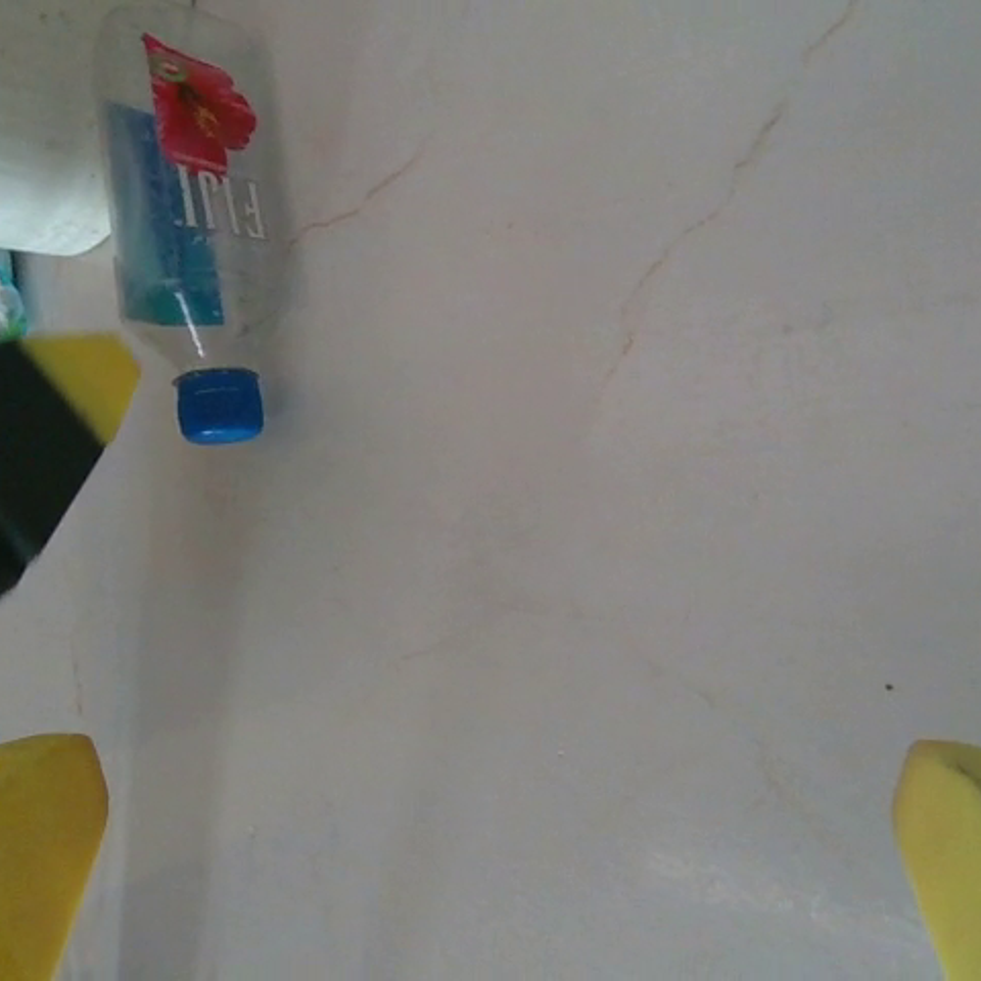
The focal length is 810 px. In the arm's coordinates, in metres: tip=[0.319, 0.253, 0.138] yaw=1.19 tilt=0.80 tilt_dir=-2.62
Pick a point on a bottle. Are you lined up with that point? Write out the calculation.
Bottle: at (187, 90)
Where the gripper would land if it went straight down: (827, 631)
Gap right in the image ≈ -0.217 m
Gap up in the image ≈ 0.181 m
Image right, in the arm's axes = (cos(yaw), sin(yaw)) = (cos(1.19), sin(1.19)) = (0.372, 0.928)
Image up, in the arm's axes = (-sin(yaw), cos(yaw)) = (-0.928, 0.372)
Move = gap right × image right + gap up × image up = -0.217 × (0.372, 0.928) + 0.181 × (-0.928, 0.372) = (-0.249, -0.134) m
New position = tip + move = (0.319, 0.253) + (-0.249, -0.134) = (0.070, 0.119) m
Length of the move = √((-0.249)² + (-0.134)²) = 0.283 m
Lined up (within 0.02 m)? 0.283 ≥ 0.02, so no
